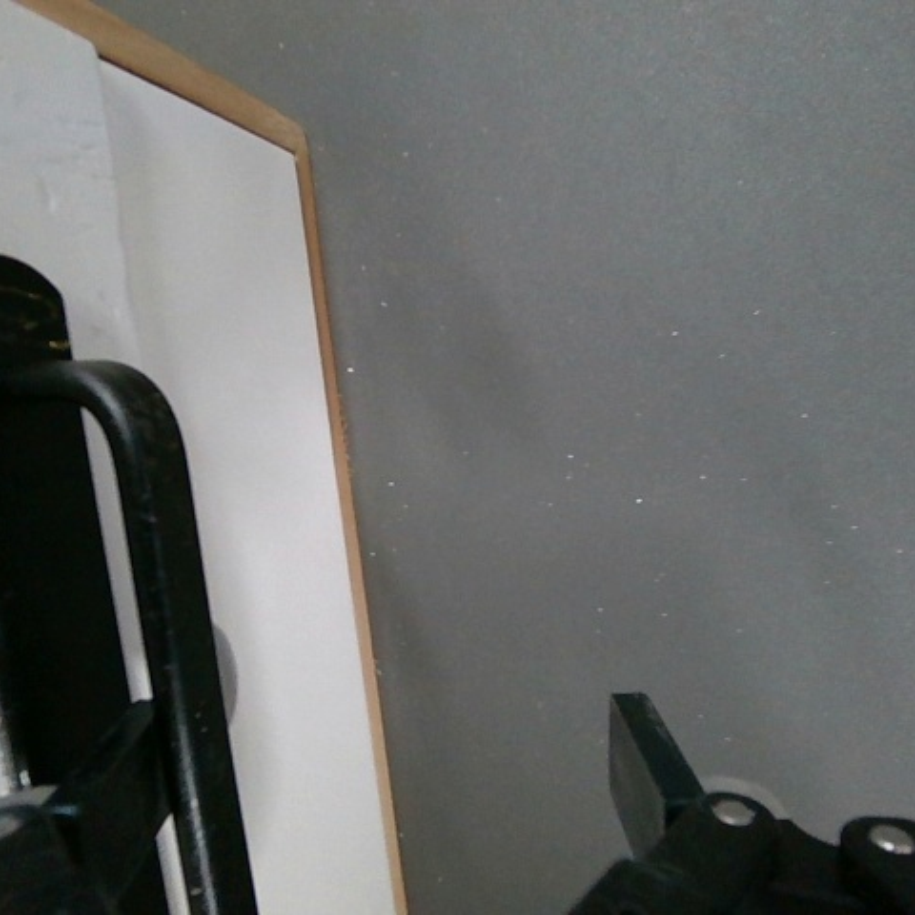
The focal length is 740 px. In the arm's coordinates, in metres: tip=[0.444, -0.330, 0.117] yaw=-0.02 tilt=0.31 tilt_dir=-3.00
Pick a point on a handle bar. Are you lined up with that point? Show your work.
Handle bar: at (182, 630)
Where the gripper would land: (515, 583)
Offset right in the picture ~ -0.029 m
Offset up in the picture ~ 0.036 m (measured parallel to the ground, though from here the point appears below the landing spot)
Picture right, in the arm's axes = (cos(yaw), sin(yaw)) = (cos(-0.02), sin(-0.02)) = (1.000, -0.020)
Picture up, in the arm's axes = (-sin(yaw), cos(yaw)) = (0.020, 1.000)
Move = offset right * picture right + offset up * picture up = -0.029 * (1.000, -0.020) + 0.036 * (0.020, 1.000) = (-0.028, 0.037) m
New position = tip + move = (0.444, -0.330) + (-0.028, 0.037) = (0.416, -0.293) m
Length of the move = sqrt((-0.028)**2 + 0.037**2) = 0.046 m
Lined up (within 0.02 m)? 0.046 >= 0.02, so no
